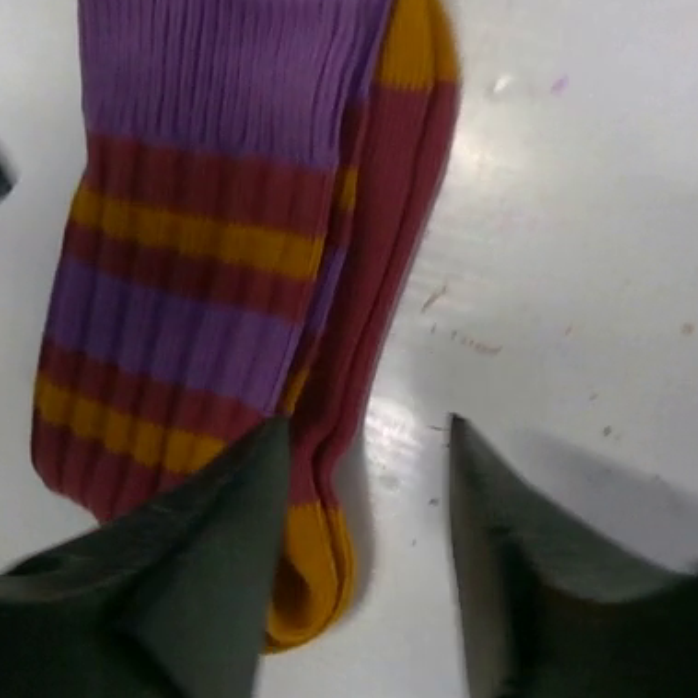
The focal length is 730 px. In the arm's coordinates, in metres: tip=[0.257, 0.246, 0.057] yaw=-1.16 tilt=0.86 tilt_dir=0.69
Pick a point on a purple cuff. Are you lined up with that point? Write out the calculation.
Purple cuff: pixel (197, 65)
Spot straight below the gripper: (427, 406)
Error right in the picture ≈ -0.050 m
Error up in the picture ≈ 0.085 m
Picture right, in the arm's axes = (cos(yaw), sin(yaw)) = (cos(-1.16), sin(-1.16)) = (0.399, -0.917)
Picture up, in the arm's axes = (-sin(yaw), cos(yaw)) = (0.917, 0.399)
Move = error right × picture right + error up × picture up = -0.050 × (0.399, -0.917) + 0.085 × (0.917, 0.399) = (0.058, 0.080) m
Goal = tip + move = (0.257, 0.246) + (0.058, 0.080) = (0.315, 0.326) m
Length of the move = √(0.058² + 0.080²) = 0.099 m
Lined up (within 0.02 m)? 0.099 ≥ 0.02, so no
